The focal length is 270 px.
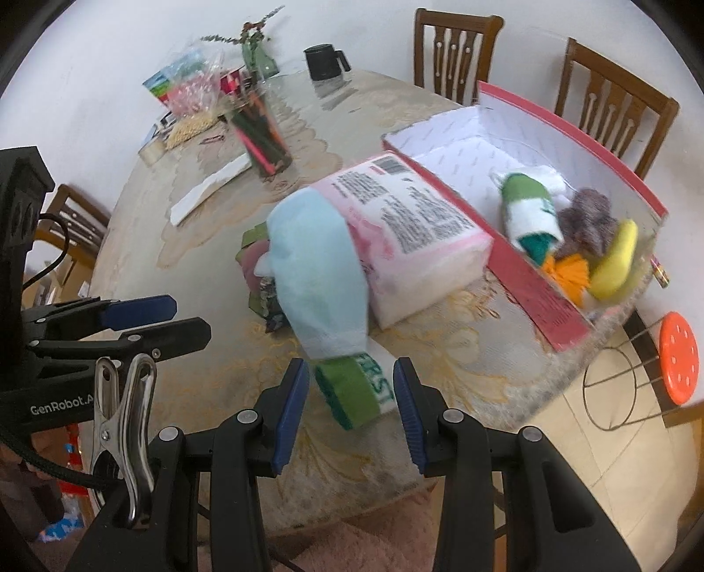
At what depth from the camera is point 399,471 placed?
0.158 m

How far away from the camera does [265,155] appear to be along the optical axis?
32.9cm

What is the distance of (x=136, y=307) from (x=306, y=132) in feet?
1.322

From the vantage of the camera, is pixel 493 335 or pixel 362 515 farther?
pixel 493 335

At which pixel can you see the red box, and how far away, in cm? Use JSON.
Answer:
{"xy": [550, 308], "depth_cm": 15.6}

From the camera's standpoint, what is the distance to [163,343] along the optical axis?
113 mm

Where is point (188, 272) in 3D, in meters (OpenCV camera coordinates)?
(-0.206, -0.029, 0.296)

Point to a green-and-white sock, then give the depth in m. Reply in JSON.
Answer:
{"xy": [357, 392], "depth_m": 0.160}

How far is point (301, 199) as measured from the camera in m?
0.202

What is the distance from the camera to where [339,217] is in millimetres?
196

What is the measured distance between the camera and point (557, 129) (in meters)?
0.187

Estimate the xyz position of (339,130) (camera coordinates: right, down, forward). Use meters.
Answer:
(-0.021, -0.273, 0.388)

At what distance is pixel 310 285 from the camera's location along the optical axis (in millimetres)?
179

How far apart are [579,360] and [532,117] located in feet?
0.864

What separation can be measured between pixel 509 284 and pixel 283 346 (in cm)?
19.7

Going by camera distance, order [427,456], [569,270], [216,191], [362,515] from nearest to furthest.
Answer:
[427,456], [362,515], [569,270], [216,191]

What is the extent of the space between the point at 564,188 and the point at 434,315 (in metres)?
0.224

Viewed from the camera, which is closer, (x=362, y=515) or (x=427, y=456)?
(x=427, y=456)

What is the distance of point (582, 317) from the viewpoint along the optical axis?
0.420 ft
